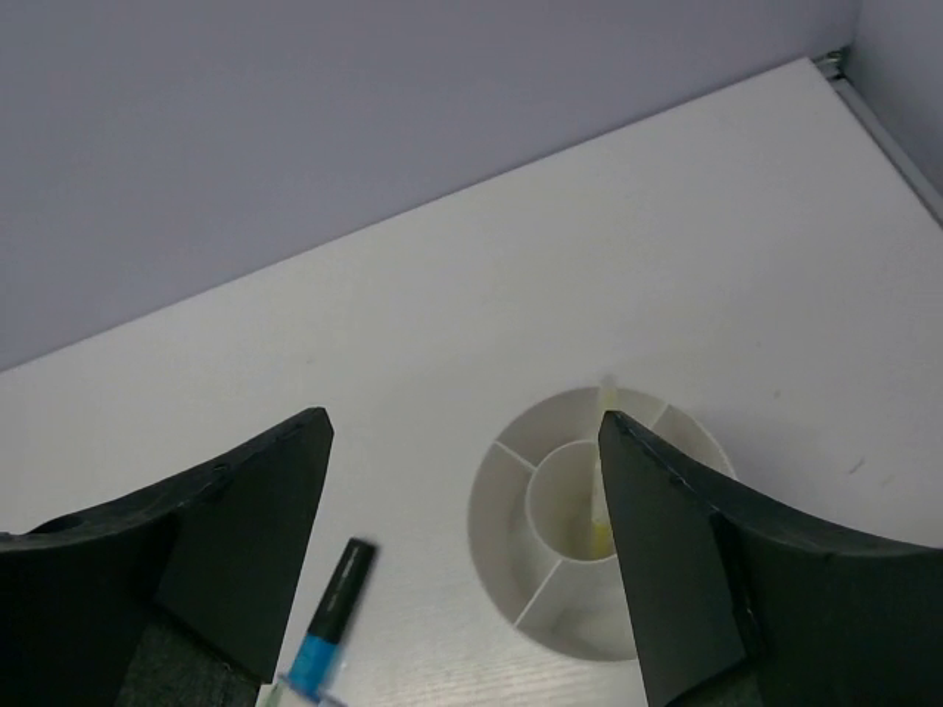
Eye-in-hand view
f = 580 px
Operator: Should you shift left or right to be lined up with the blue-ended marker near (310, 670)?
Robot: Relative to the end effector, the blue-ended marker near (310, 670) falls on the left.
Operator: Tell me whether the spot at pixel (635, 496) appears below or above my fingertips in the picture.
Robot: In the picture, the spot at pixel (635, 496) is below the fingertips.
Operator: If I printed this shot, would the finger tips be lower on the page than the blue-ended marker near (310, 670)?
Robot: No.
